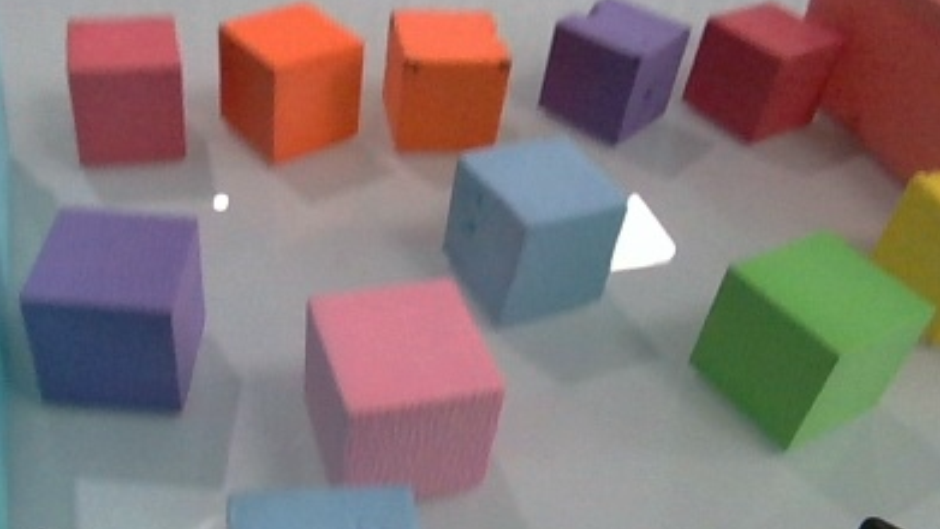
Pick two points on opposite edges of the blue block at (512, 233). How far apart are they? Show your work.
True size: about 9.1 cm
Opposite edges: (443, 247), (627, 211)
Apparent size = sqrt((627 - 443)^2 + (247 - 211)^2) = 187 px
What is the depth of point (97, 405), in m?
0.40
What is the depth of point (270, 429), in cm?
40.0
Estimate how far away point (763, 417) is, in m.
0.41
